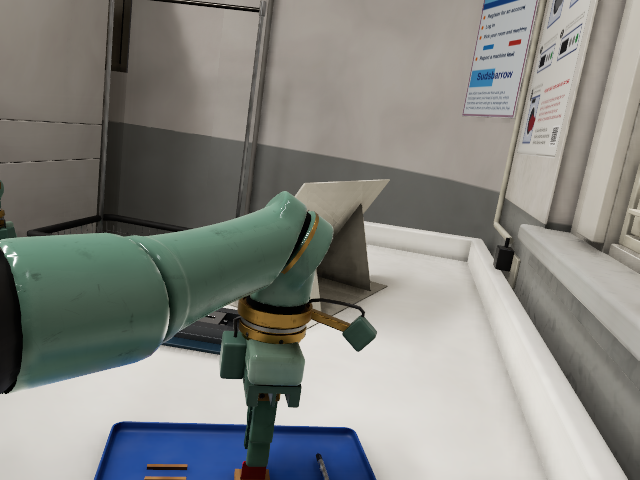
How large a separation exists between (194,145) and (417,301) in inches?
74.93

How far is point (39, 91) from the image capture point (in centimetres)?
204.2

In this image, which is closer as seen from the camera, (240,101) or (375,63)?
(375,63)

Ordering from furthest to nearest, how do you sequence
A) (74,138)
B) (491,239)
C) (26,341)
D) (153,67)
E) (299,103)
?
(153,67) > (299,103) > (74,138) > (491,239) > (26,341)

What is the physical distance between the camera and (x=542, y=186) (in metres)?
1.173

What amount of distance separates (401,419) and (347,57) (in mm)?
2034

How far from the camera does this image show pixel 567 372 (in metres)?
0.823

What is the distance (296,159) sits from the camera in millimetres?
2643

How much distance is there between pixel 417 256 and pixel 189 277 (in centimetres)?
148.6

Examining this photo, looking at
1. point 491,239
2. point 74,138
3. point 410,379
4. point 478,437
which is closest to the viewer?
point 478,437

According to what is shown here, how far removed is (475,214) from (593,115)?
0.856m

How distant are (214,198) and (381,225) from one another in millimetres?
1297

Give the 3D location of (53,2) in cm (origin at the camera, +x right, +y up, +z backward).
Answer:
(-100.9, 90.0, -203.2)

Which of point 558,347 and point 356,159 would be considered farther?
point 356,159

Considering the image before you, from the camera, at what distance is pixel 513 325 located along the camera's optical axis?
0.951 metres

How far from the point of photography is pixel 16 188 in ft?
6.603

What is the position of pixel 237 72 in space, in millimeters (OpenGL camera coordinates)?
(-416, 845, -2706)

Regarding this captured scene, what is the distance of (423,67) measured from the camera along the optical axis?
2.187 metres

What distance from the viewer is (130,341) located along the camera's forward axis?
0.285 metres

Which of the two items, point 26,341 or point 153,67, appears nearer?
point 26,341

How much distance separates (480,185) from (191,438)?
1.522 meters

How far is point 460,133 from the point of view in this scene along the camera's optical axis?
203.4cm

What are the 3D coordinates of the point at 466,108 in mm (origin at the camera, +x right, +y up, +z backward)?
(546, 490, -2000)
